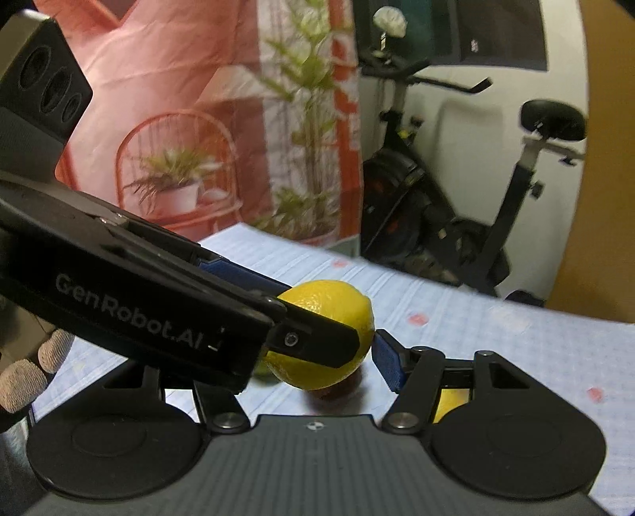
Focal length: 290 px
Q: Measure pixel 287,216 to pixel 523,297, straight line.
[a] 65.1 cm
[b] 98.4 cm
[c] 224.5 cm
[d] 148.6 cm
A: b
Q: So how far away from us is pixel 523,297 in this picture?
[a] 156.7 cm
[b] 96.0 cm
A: b
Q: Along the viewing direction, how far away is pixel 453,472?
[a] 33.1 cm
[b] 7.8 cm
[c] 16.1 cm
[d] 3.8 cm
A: d
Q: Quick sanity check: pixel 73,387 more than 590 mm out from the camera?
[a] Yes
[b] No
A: b
